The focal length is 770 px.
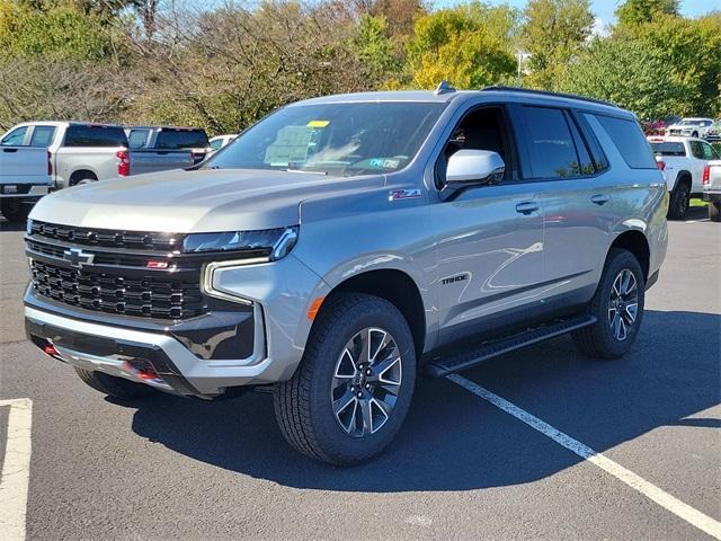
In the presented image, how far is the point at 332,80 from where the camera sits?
86.6 feet

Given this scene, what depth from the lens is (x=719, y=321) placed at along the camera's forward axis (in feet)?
25.0

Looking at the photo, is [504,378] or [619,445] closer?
[619,445]

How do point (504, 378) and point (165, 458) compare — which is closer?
point (165, 458)

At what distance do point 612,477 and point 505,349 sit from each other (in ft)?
3.66

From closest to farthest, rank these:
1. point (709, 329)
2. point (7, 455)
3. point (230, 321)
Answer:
point (230, 321), point (7, 455), point (709, 329)

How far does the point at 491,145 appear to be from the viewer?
520 centimetres

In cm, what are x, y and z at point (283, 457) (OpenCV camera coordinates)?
(-42, 101, 420)

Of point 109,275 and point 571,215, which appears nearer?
point 109,275

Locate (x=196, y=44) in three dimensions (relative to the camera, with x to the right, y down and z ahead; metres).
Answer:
(-5.56, -7.67, 26.23)

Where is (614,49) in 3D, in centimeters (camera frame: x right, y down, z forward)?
(989, -862, 3011)

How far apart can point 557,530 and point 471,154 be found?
2065 mm

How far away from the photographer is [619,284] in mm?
6207

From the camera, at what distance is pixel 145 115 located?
27.2 meters

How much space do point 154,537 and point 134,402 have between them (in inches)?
68.9

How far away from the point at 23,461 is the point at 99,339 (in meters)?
0.95

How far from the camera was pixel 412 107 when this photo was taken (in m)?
4.86

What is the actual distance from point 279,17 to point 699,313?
834 inches

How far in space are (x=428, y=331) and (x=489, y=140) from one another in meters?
1.53

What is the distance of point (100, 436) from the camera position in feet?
14.5

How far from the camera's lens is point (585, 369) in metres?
6.01

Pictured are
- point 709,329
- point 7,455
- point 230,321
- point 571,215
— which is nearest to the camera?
point 230,321

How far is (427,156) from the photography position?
4.46 meters
